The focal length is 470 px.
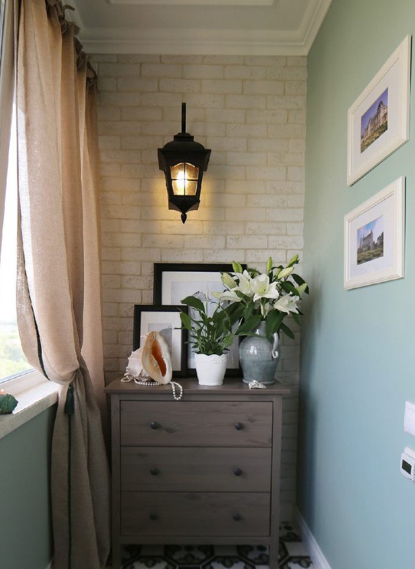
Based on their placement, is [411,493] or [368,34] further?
[368,34]

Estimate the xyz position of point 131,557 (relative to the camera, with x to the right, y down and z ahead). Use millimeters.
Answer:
(-368, 1309, 2304)

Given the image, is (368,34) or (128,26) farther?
(128,26)

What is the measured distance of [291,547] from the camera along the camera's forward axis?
7.95 ft

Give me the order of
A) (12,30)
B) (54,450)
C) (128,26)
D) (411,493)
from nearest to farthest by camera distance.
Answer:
(411,493) → (12,30) → (54,450) → (128,26)

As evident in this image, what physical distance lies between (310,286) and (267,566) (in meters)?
1.36

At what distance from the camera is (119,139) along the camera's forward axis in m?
2.65

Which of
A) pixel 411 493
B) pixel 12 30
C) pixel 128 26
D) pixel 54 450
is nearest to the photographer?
pixel 411 493

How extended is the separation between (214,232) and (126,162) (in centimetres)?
64

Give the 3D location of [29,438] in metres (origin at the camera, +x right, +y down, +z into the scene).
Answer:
(-0.68, 0.58, 1.79)

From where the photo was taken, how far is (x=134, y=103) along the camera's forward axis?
265cm

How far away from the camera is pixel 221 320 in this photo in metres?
2.31

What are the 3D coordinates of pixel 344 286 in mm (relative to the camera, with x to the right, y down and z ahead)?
(562, 8, 1949)

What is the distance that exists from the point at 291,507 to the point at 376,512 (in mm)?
1262

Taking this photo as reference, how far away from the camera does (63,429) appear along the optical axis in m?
2.01

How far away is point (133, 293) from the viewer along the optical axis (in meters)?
2.66

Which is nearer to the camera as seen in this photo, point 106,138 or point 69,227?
point 69,227

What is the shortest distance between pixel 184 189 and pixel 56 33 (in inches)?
34.8

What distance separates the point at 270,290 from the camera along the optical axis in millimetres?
2236

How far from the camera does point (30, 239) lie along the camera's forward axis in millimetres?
1726

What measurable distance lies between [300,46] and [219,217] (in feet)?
3.49

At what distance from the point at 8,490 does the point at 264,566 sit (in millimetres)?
1312

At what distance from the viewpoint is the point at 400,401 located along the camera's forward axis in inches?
55.3
